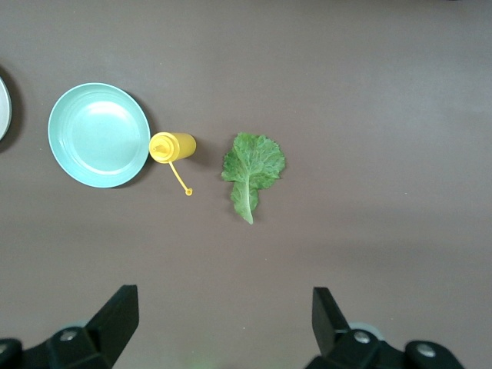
Query: What is the lateral distance, with direction, from the gripper tips to the green lettuce leaf? Measure in centimetres. Say it as you would aloud.
Result: right by three centimetres
Query: How far in the gripper's pointing direction does the green lettuce leaf lie beyond the fingertips? Measure in centimetres. Say it as you would aloud.
Result: forty-two centimetres
Query: Which way, up or down in its own camera frame, should the end effector shift to point directly at the green lettuce leaf?
Result: up
